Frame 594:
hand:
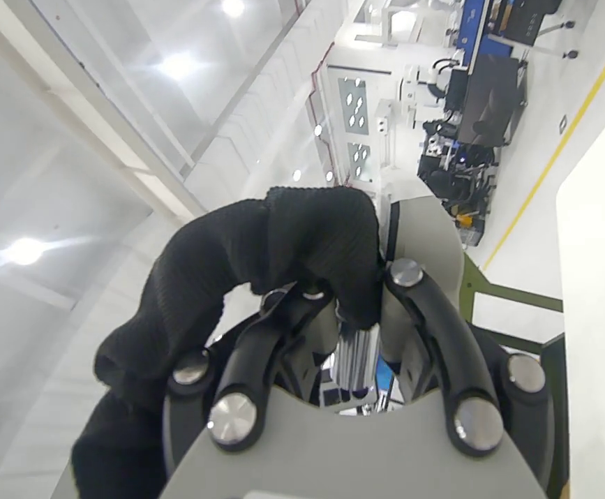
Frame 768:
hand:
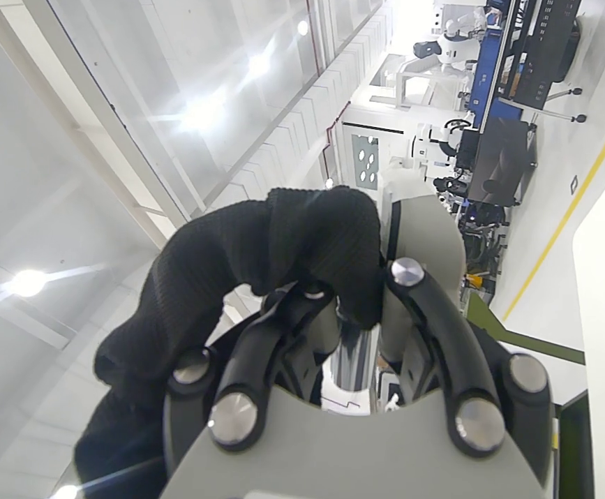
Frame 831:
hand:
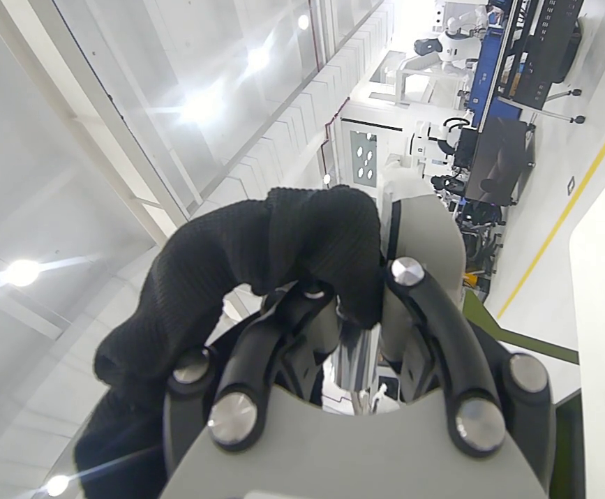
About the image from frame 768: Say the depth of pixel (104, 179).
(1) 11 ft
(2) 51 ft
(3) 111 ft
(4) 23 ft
1
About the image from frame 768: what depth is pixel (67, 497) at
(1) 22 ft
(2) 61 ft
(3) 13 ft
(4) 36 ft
3
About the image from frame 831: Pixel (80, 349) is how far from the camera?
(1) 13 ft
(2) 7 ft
1
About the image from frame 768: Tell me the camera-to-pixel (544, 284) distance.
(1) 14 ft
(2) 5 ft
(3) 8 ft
3
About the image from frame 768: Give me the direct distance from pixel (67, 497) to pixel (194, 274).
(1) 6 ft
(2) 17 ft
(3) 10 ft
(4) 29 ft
2
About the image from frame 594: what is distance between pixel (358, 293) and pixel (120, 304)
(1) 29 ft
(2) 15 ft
2
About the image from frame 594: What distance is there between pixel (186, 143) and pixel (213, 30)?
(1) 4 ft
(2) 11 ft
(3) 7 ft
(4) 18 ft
1
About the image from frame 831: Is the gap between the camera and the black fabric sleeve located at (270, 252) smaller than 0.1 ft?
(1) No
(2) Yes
1
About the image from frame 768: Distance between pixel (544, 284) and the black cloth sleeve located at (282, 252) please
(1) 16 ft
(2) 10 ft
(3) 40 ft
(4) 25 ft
2
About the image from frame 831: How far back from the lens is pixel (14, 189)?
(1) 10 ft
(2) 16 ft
1
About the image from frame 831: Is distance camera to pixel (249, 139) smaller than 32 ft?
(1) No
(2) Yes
2
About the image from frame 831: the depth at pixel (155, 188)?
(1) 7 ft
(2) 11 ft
2
